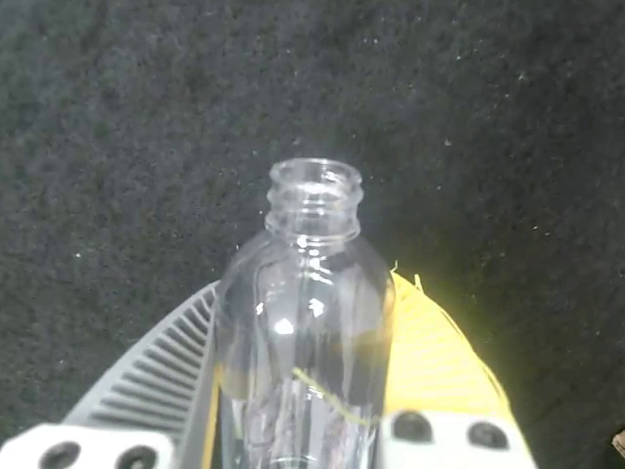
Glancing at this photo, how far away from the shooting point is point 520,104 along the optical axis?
12.4 cm

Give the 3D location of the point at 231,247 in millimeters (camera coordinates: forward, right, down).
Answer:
(135, -21, 6)

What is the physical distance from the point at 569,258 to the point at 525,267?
0.047ft

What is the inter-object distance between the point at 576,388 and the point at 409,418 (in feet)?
0.390

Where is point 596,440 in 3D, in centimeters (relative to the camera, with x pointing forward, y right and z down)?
(16.9, 11.3, 8.1)

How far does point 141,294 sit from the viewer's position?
0.139 m

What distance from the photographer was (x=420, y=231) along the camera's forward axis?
0.136 meters

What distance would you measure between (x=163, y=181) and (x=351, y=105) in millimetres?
57

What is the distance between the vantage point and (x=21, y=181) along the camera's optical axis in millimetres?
125

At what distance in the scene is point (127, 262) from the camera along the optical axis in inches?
5.30

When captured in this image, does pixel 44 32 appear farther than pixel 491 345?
No

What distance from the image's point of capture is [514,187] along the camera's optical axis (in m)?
0.132

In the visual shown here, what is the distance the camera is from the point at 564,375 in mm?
158

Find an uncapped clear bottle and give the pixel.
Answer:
[311,282]

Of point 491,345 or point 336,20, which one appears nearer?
point 336,20

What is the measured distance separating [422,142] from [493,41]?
31 mm

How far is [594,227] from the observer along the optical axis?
0.457ft
